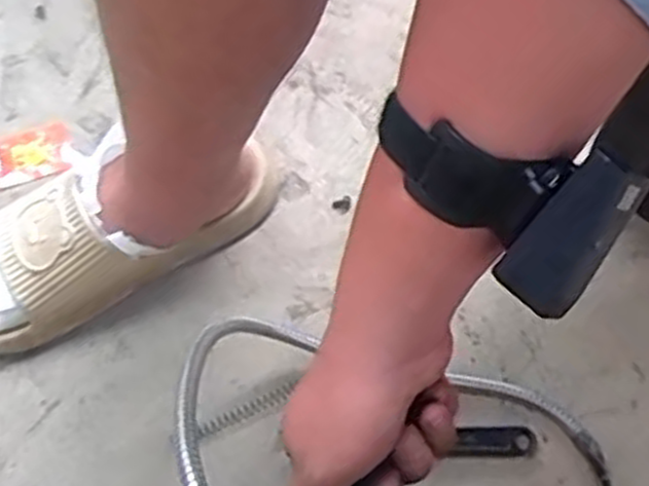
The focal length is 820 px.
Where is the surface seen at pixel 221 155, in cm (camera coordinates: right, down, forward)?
(-7.3, -6.3, 59.2)

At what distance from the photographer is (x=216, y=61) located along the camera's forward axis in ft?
1.495

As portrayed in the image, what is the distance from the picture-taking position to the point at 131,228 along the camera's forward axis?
64.4cm

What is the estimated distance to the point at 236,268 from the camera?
27.90 inches

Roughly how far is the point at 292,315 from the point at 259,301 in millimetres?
31

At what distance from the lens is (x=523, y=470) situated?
2.069 feet

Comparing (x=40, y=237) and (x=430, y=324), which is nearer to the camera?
(x=430, y=324)

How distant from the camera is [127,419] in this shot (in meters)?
0.670

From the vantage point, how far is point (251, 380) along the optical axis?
0.667 m

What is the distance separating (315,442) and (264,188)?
35.7cm

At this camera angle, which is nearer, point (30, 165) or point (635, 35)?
point (635, 35)

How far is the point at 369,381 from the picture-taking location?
373mm

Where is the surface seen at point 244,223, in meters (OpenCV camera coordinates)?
(-0.069, -0.017, 0.716)

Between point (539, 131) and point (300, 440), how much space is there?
184 millimetres

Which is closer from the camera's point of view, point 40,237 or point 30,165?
point 40,237

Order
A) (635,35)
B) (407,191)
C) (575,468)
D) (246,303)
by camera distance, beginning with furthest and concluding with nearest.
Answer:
(246,303) > (575,468) > (407,191) > (635,35)

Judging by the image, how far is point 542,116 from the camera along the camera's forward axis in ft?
1.040

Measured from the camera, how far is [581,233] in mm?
316

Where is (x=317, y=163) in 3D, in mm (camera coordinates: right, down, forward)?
(-6, -72, 744)

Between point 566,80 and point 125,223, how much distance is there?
416mm

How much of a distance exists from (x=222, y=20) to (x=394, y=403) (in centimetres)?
21.3

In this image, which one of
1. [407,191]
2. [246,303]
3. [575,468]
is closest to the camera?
[407,191]

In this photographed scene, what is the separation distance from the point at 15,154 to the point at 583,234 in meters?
0.581
